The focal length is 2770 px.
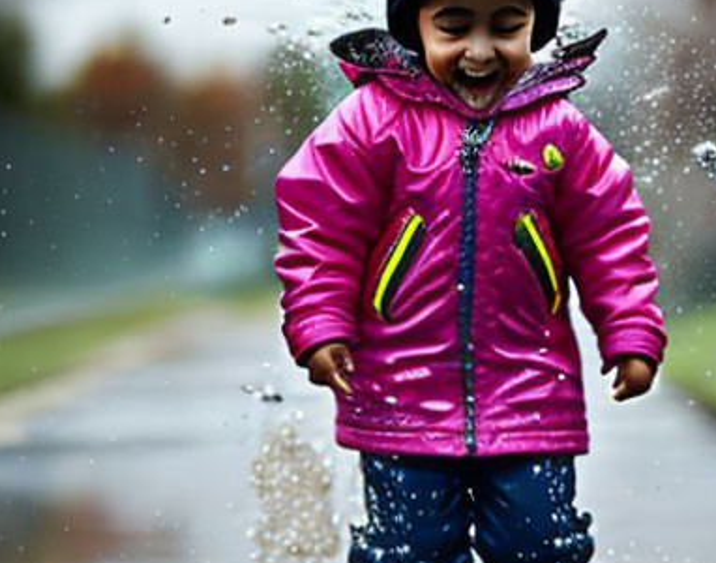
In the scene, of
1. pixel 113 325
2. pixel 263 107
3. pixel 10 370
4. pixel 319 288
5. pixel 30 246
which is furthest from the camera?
pixel 30 246

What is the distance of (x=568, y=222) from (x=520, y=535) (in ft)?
2.24

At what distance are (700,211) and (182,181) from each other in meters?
2.57

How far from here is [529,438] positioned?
587cm

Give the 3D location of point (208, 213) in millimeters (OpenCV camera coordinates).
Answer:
(-394, -180, 7366)

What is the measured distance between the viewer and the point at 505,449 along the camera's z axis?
5.84m

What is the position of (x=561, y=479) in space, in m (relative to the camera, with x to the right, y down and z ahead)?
(0.44, 0.43, 5.97)

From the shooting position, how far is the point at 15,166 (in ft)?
124

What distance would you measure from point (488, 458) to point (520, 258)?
431 mm

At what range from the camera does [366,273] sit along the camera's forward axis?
5919 millimetres

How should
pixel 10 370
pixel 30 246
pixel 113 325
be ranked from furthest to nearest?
pixel 30 246, pixel 113 325, pixel 10 370

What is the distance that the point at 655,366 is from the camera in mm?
5932

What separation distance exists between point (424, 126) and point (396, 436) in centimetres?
66

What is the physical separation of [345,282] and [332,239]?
0.31ft

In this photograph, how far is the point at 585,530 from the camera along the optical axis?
6.06 meters

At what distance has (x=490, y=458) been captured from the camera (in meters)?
5.88

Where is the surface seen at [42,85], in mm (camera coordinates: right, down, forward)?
(-6710, -4155, 59435)

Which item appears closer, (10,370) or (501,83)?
(501,83)

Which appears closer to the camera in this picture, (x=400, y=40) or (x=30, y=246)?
(x=400, y=40)

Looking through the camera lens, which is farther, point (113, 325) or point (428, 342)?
point (113, 325)

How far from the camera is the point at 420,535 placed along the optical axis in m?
5.93

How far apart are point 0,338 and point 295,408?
20708 mm

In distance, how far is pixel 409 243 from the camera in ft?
19.2
